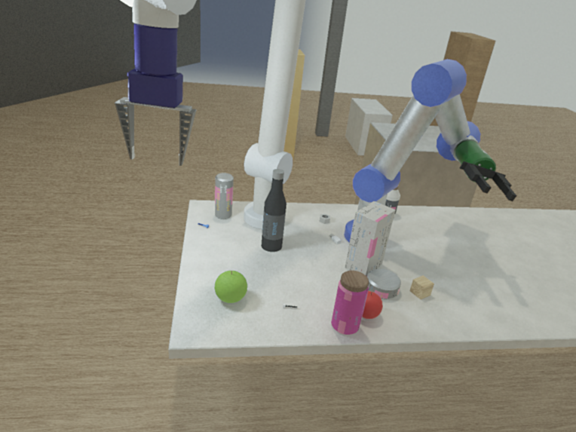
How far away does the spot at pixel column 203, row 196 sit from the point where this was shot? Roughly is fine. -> Looks like 293 centimeters.
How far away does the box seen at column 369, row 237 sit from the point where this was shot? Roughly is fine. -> Looks like 111 centimeters.
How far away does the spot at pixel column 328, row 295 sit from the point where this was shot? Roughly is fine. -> Looks like 109 centimeters.
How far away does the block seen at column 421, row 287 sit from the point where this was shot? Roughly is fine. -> Looks like 109 centimeters.
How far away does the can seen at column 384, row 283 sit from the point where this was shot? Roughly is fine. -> Looks like 109 centimeters.
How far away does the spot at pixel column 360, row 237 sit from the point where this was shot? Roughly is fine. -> Looks like 113 centimeters.
